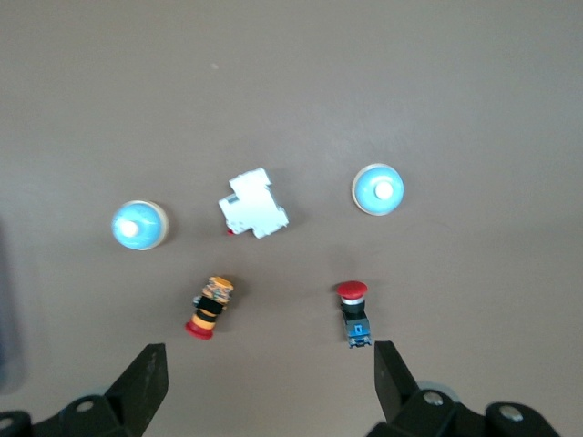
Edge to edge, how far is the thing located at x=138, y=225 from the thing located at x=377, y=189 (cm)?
23.5cm.
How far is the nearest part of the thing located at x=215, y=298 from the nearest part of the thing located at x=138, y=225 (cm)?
7.6cm.
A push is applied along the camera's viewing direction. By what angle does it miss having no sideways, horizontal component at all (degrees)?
7°.
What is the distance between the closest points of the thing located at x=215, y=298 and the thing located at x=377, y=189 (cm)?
18.8cm.
